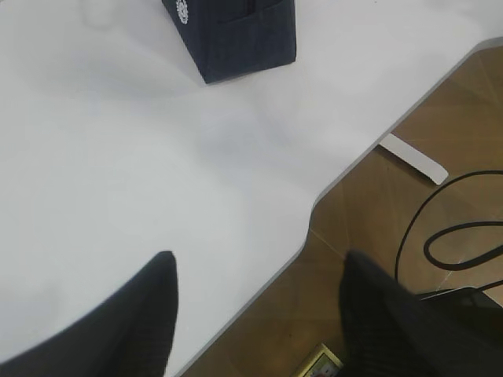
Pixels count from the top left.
(1) Estimate the sideways and vertical offset of the bag located at (233, 38) from the gripper's line of sight.
Solution: That's 2.6 cm left and 6.3 cm up.
(2) Ignoring left-right and up-down, how far ahead of the fingers along the tool axis is the bag located at (233, 38)?
Solution: 35.2 cm.
